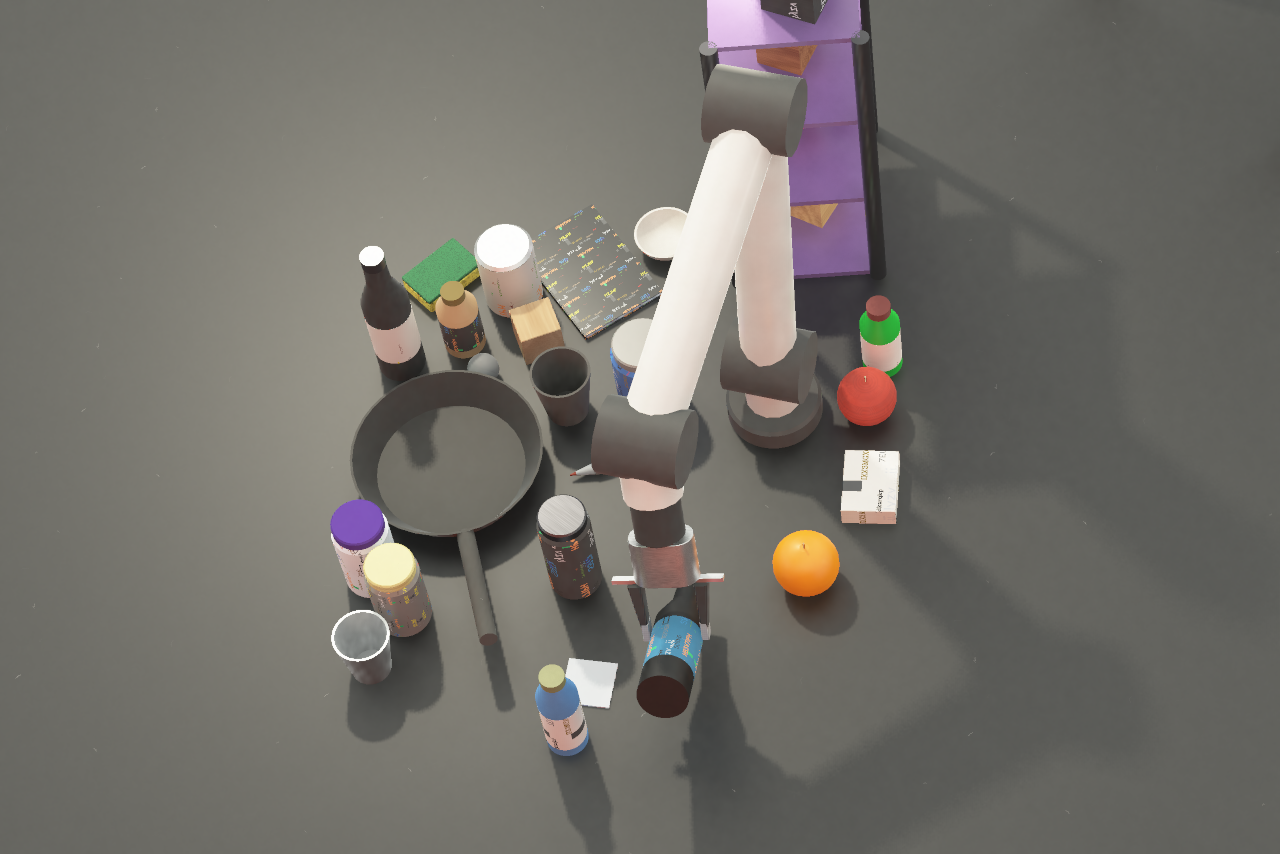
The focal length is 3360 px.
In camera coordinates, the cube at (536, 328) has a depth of 420 cm.
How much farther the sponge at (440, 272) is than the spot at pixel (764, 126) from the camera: 60 cm.
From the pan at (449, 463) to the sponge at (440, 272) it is 28 cm.
